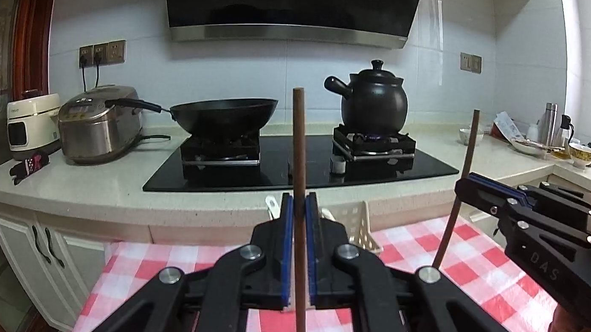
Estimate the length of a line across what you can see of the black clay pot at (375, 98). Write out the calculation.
True size ≈ 20.1 cm
Opposite edges: (341, 112), (404, 90)
Size in the image = sqrt((404 - 341)^2 + (112 - 90)^2) = 67 px
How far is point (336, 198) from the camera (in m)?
0.506
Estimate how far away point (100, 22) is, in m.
0.799
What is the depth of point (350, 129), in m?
0.777
